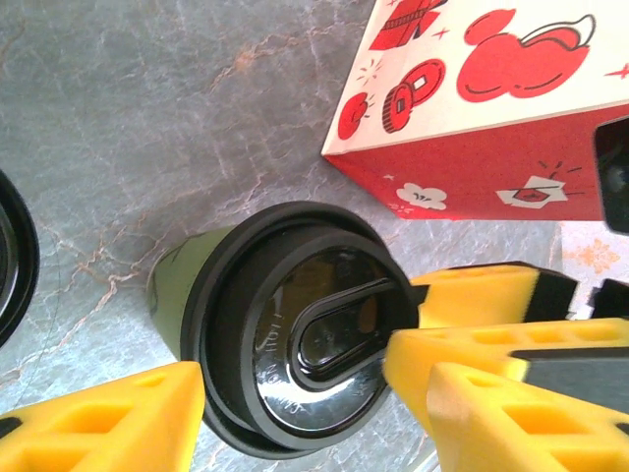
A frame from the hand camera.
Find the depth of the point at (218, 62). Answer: 230 millimeters
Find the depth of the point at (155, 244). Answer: 209 millimeters
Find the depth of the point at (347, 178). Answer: 302 millimeters
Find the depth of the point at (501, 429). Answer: 61 millimeters
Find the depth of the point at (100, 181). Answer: 191 millimeters
